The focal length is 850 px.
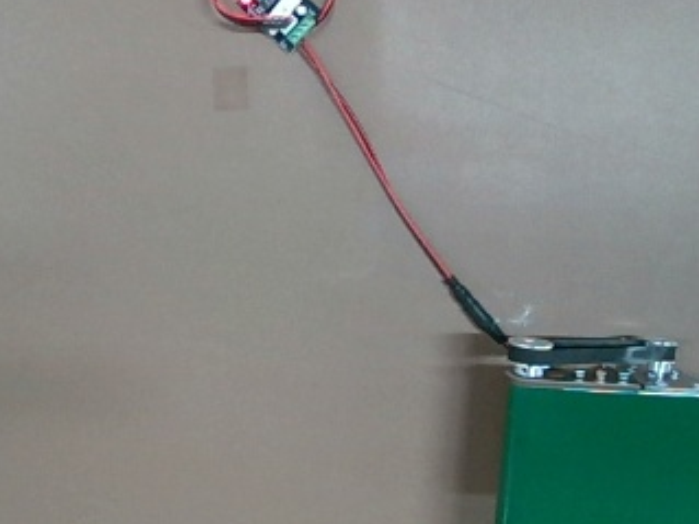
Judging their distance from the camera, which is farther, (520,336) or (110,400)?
(520,336)

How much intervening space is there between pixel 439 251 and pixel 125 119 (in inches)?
9.27

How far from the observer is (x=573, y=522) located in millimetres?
576

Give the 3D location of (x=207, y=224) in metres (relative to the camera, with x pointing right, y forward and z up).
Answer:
(-0.099, 0.580, 0.026)

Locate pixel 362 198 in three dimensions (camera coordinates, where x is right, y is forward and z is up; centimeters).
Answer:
(0.7, 59.4, 4.4)

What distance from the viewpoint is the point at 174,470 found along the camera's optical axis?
1.973 ft

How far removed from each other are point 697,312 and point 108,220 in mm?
423

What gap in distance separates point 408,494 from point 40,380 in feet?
0.908

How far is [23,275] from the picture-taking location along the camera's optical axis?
0.565 metres

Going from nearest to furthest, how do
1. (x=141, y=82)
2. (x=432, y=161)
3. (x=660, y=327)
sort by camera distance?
(x=141, y=82), (x=432, y=161), (x=660, y=327)

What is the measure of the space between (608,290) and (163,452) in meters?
0.336

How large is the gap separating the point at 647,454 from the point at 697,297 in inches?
5.15

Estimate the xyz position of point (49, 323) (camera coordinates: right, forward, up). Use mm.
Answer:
(-210, 573, -43)

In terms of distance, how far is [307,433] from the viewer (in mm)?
612

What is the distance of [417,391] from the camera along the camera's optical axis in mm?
620

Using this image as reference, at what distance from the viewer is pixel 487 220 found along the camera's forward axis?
610 mm

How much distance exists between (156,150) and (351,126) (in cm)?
13.4

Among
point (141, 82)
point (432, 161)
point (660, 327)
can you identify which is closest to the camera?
point (141, 82)

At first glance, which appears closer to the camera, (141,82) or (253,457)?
(141,82)

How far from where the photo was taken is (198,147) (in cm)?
57.2

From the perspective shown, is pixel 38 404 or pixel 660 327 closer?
pixel 38 404

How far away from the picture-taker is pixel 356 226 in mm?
597

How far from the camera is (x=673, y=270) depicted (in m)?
0.636
